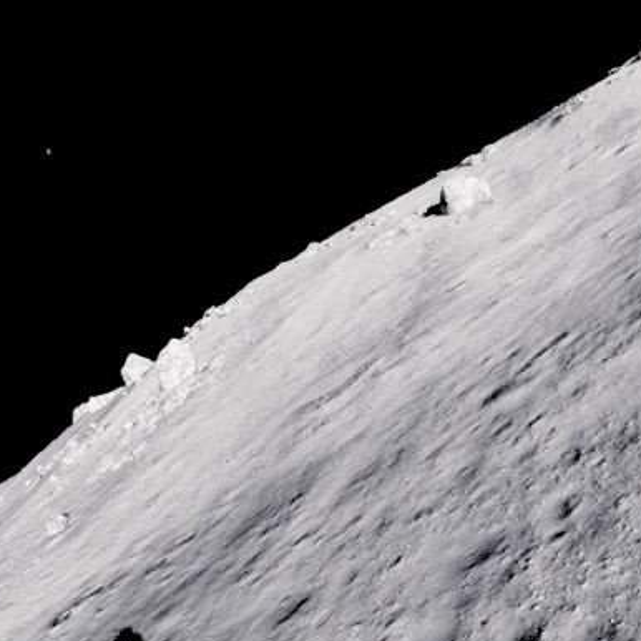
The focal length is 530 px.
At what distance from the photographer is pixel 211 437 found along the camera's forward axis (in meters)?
26.2

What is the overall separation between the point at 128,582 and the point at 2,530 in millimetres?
27993

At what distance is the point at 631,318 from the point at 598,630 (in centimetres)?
838

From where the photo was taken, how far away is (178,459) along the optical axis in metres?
26.4

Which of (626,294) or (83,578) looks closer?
(626,294)

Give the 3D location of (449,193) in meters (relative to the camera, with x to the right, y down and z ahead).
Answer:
(8.83, -8.72, 36.57)

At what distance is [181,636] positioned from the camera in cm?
1193

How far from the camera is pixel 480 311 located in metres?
20.0

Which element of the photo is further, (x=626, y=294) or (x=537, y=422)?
(x=626, y=294)

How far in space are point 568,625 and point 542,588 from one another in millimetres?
721

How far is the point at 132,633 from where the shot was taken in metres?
13.7

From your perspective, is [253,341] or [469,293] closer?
[469,293]

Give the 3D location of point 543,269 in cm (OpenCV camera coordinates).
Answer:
(829, -187, 1978)

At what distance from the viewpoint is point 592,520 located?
7439 millimetres

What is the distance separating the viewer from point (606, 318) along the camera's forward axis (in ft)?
43.1

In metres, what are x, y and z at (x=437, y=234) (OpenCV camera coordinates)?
(7.59, -5.54, 34.54)

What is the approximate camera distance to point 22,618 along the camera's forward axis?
20.4 m

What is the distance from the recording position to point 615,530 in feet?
23.0

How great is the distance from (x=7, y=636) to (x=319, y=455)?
45.6ft

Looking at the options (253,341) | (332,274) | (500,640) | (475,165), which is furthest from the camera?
(475,165)

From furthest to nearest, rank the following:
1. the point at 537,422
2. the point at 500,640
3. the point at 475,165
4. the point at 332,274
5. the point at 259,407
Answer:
the point at 475,165
the point at 332,274
the point at 259,407
the point at 537,422
the point at 500,640

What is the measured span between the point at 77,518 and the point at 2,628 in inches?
288

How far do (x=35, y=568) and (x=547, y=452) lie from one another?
25.2m
